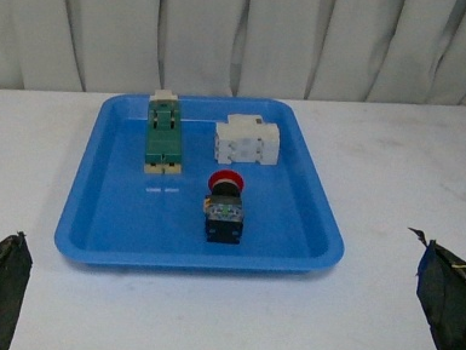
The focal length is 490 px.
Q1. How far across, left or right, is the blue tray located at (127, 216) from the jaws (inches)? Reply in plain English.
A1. For the fingers to line up with the blue tray located at (127, 216), the hand should shift 2.2 inches left.

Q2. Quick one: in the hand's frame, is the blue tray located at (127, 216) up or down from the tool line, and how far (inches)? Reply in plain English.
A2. The up/down move of the end effector in its own frame that lines it up with the blue tray located at (127, 216) is 10.0 inches down.

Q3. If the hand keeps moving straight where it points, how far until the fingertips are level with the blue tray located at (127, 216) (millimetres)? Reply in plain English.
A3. Only counting the approach direction, the blue tray located at (127, 216) is forward of the fingertip plane by 320 millimetres.

